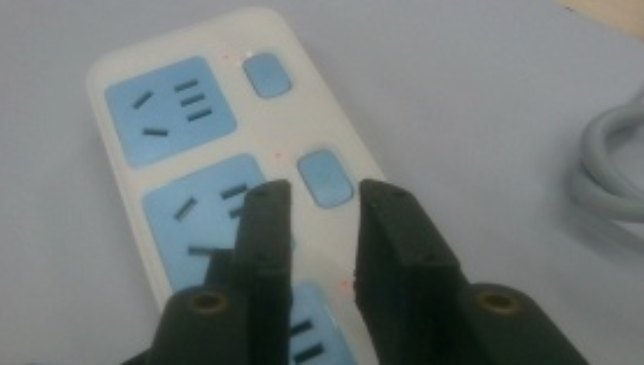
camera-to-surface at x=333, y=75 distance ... 20.2 centimetres.
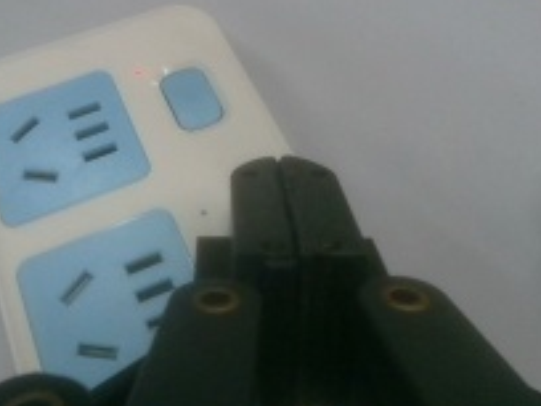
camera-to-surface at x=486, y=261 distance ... 15.7 centimetres.
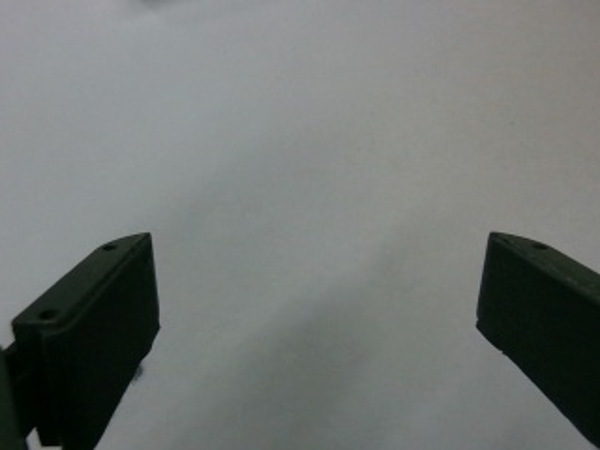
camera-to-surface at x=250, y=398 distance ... 13.2 centimetres.
